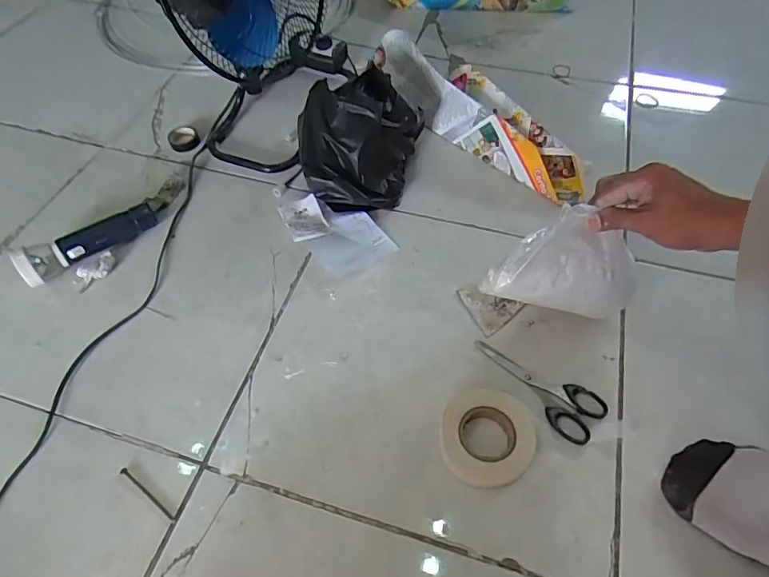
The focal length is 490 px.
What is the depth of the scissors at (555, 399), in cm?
54.6
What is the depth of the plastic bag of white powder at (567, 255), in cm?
51.2
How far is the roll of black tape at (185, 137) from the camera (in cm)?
78.5
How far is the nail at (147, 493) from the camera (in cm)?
48.1
